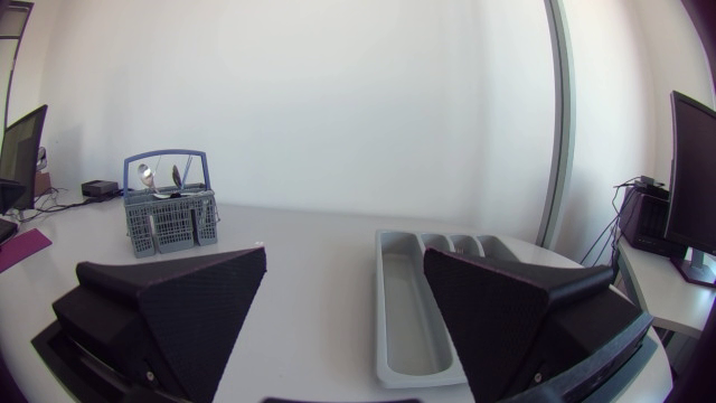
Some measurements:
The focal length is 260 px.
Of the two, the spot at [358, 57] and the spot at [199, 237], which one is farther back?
the spot at [358, 57]
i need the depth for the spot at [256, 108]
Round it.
about 77 centimeters
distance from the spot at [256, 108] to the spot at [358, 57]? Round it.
about 37 centimeters
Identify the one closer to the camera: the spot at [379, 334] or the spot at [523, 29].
the spot at [379, 334]
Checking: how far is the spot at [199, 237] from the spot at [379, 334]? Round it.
about 45 centimeters
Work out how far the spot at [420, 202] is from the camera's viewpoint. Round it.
about 80 centimeters
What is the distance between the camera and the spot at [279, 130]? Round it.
about 78 centimeters
